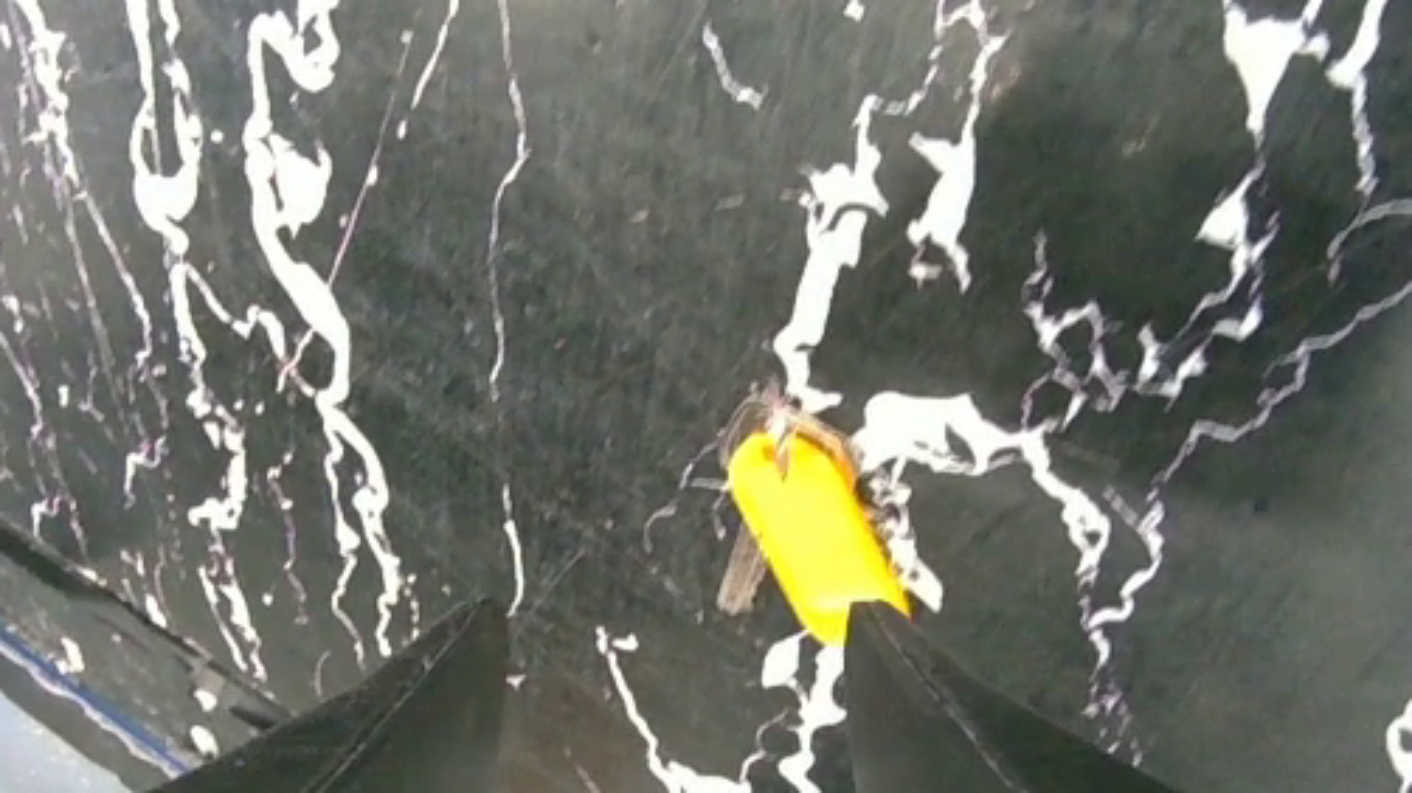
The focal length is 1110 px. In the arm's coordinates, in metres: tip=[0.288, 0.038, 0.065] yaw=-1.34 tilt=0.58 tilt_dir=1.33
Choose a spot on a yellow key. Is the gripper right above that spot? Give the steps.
Yellow key: pixel (800, 507)
Spot straight below the gripper: (834, 441)
Offset right in the image ≈ -0.004 m
Offset up in the image ≈ -0.012 m
Image right, in the arm's axes = (cos(yaw), sin(yaw)) = (cos(-1.34), sin(-1.34)) = (0.229, -0.973)
Image up, in the arm's axes = (-sin(yaw), cos(yaw)) = (0.973, 0.229)
Move = offset right * image right + offset up * image up = -0.004 * (0.229, -0.973) + (-0.012) * (0.973, 0.229) = (-0.013, 0.001) m
Goal = tip + move = (0.288, 0.038) + (-0.013, 0.001) = (0.275, 0.039) m
Length of the move = sqrt((-0.013)^2 + 0.001^2) = 0.013 m
Lined up (within 0.02 m)? 0.013 < 0.02, so yes
